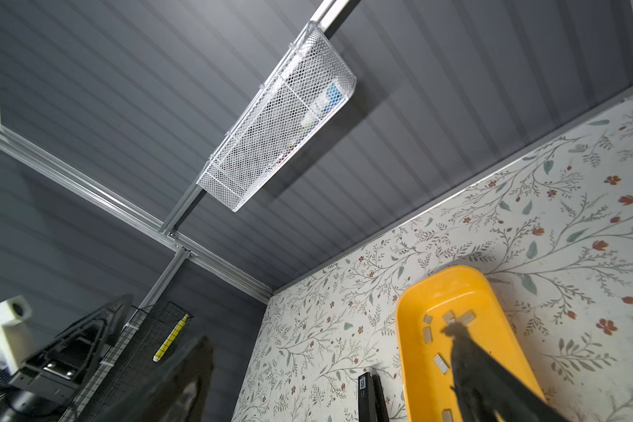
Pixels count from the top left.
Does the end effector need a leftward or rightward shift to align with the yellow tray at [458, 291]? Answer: Right
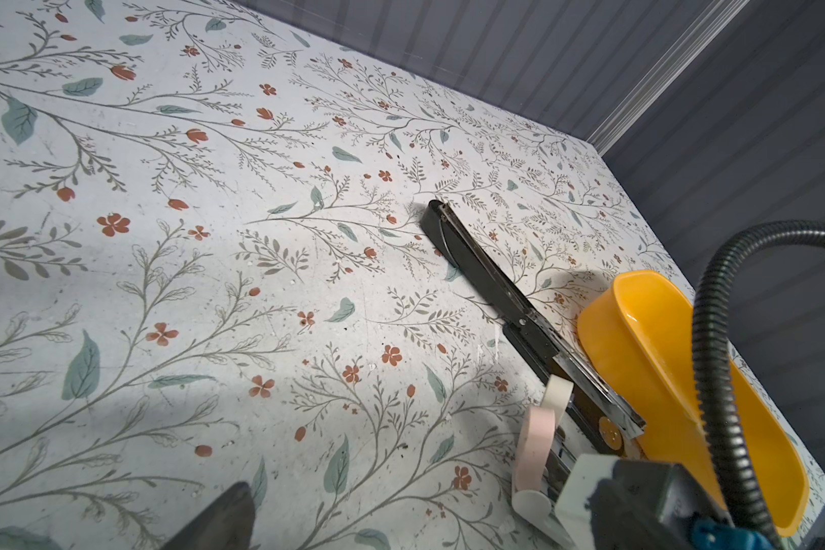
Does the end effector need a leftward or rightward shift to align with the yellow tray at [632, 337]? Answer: Right
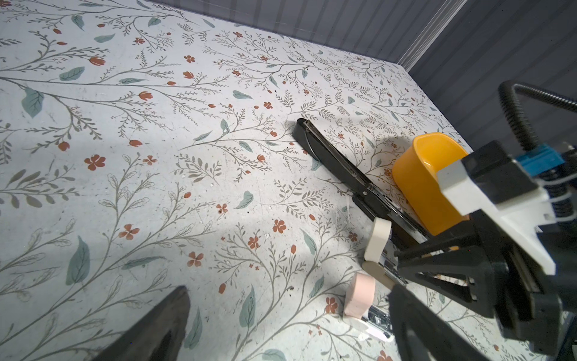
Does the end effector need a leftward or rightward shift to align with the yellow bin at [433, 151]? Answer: Right
